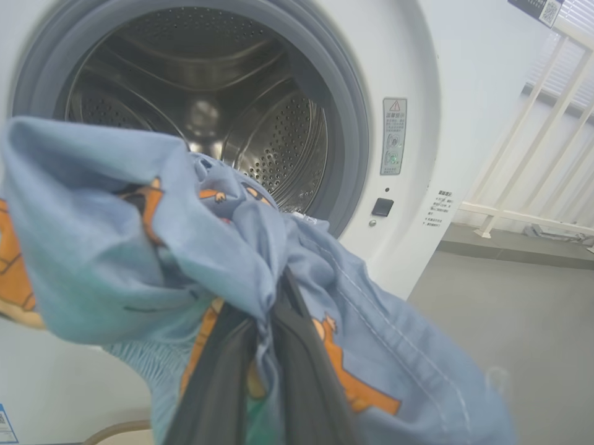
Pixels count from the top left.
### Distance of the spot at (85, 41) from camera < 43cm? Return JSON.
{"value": true}

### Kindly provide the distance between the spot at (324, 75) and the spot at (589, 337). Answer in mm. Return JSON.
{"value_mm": 1423}

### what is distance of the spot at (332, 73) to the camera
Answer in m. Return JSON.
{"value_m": 0.257}

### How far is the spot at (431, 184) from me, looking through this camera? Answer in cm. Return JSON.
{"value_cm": 33.9}

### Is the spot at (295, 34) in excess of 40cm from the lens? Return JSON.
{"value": false}

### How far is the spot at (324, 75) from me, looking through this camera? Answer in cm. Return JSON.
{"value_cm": 25.9}

